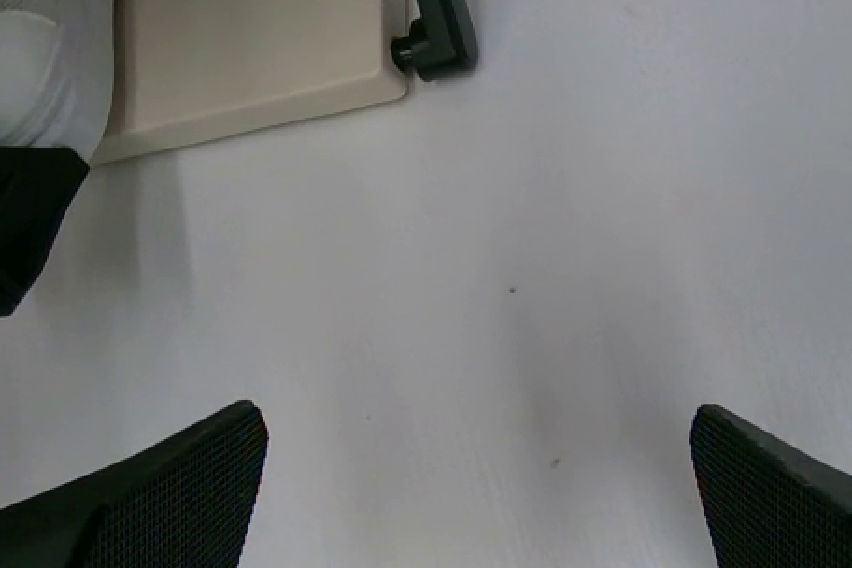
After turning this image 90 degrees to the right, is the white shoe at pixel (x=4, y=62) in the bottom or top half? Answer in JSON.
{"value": "top"}
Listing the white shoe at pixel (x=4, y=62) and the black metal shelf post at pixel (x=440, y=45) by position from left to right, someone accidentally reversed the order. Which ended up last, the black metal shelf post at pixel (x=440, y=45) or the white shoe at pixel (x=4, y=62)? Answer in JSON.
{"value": "the white shoe"}
